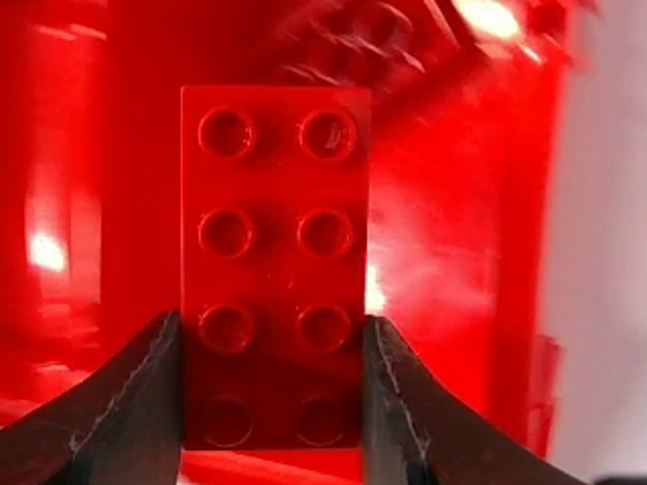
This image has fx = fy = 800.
Question: Of the long red brick located at 274,240 and the spot at pixel 116,246, which has the smaller depth?
Answer: the long red brick located at 274,240

Question: what depth is the spot at pixel 619,333 at
Answer: approximately 0.233 m

Question: How far is the spot at pixel 120,465 from where the picture was taken?
Answer: approximately 0.093 m

Question: Estimate the distance between the camera and the spot at pixel 331,132.
Answer: approximately 0.133 m

Question: i need the depth for the spot at pixel 449,313
Answer: approximately 0.248 m

Question: I want to know how far the spot at pixel 439,465 is from the camera.
Answer: approximately 0.081 m

Question: please estimate depth for the spot at pixel 392,425
Answer: approximately 0.094 m

